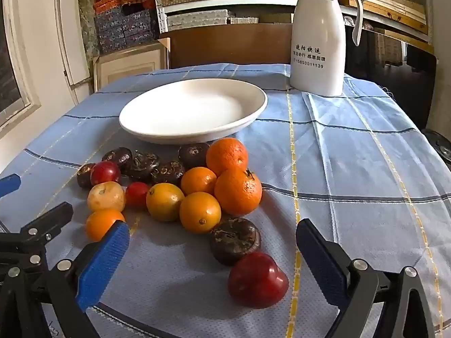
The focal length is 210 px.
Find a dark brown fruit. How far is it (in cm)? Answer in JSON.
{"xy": [235, 238], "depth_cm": 15.3}
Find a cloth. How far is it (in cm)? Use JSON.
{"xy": [166, 313], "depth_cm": 12.3}
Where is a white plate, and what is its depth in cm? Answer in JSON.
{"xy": [192, 110], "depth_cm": 38.1}
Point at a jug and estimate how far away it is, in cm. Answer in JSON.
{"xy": [318, 38], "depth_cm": 34.9}
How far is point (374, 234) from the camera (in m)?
0.149
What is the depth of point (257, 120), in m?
0.342
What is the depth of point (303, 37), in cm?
36.9
